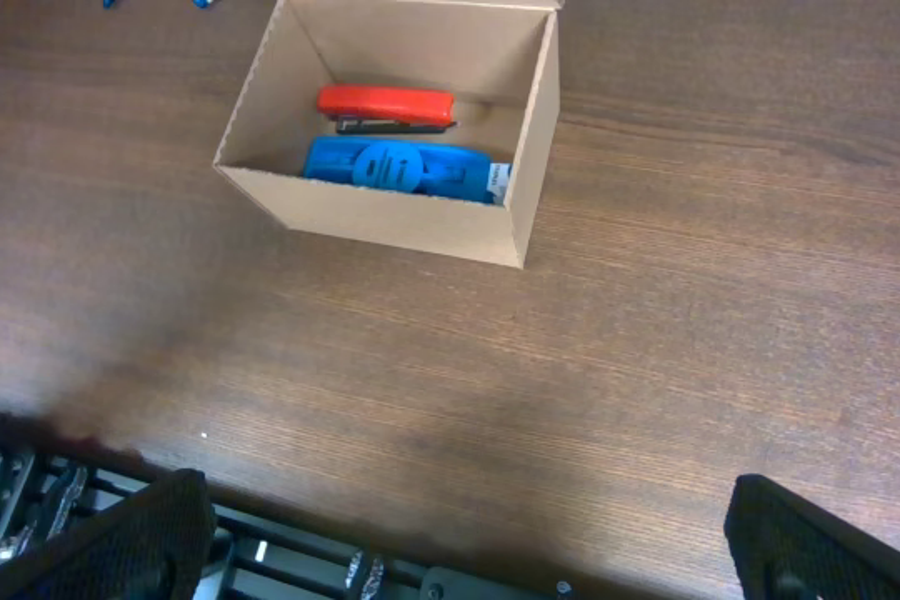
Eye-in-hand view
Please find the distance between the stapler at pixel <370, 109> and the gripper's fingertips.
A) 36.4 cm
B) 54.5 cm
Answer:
A
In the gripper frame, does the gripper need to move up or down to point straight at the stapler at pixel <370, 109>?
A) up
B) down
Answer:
A
